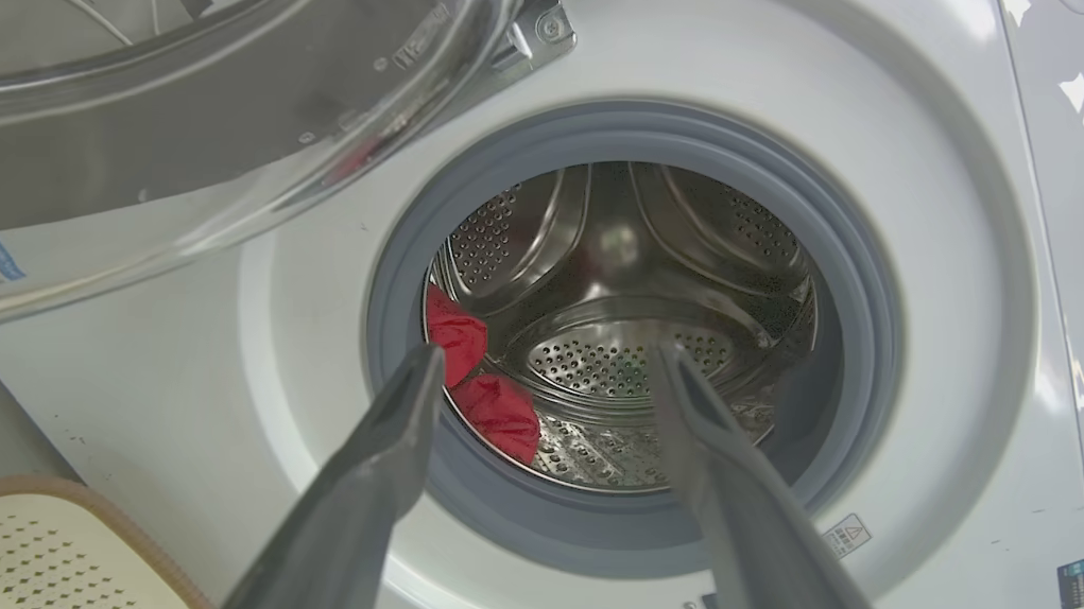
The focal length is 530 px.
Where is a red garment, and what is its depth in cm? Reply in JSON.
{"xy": [491, 398], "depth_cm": 52.3}
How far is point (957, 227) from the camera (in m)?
0.28
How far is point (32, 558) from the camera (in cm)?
35.1
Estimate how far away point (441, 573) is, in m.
0.44
